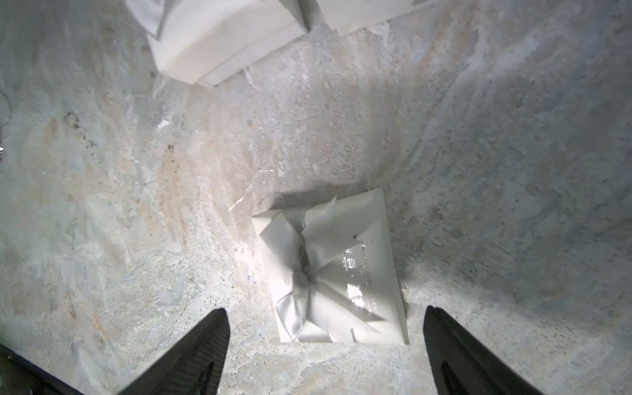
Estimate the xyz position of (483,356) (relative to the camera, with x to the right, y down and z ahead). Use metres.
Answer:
(0.050, 0.047, 0.069)

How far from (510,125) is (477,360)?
0.094m

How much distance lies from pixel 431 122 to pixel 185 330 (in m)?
0.231

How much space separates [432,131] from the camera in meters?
0.112

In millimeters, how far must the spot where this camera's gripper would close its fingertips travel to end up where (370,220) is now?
47

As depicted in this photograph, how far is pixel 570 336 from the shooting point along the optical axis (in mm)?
106

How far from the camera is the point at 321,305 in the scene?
0.113 meters

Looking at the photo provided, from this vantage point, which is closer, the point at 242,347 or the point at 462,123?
the point at 462,123

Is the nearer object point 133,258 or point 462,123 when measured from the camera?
point 462,123

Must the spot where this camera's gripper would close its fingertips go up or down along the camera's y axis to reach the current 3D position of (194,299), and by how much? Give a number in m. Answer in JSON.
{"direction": "down", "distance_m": 0.027}

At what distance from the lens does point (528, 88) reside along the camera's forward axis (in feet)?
0.325

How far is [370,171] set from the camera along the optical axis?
0.406 ft

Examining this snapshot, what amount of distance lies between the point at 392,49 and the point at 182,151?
151mm

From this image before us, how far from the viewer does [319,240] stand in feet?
0.366

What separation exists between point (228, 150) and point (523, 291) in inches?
7.19

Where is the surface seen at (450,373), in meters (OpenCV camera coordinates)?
(0.047, 0.062, 0.082)

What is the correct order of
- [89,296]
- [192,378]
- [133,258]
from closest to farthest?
[192,378] < [133,258] < [89,296]

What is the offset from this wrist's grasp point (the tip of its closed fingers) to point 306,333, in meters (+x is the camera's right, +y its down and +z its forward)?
(-0.009, 0.017, 0.022)

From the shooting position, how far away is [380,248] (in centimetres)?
10.6

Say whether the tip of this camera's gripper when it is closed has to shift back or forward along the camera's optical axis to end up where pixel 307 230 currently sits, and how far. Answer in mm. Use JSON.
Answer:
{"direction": "forward", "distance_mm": 18}

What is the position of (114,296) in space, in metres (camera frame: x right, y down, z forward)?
(-0.194, 0.088, 0.207)

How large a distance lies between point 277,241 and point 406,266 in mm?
73

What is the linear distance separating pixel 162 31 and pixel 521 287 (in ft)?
0.704

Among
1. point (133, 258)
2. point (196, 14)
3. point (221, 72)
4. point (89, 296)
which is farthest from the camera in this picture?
point (89, 296)

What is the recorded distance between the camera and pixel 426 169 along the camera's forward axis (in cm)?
11.5

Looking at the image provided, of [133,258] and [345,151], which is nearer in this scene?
[345,151]

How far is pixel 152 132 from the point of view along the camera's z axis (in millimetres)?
168
